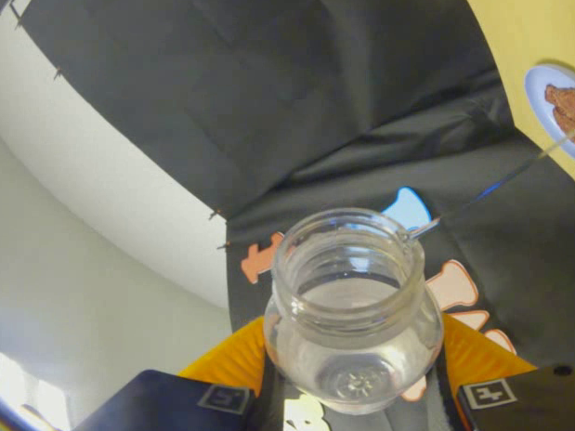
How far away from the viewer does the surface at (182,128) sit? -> 110.6cm
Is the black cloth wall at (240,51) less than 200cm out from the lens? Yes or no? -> yes
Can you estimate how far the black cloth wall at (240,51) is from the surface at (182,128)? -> 42.4cm
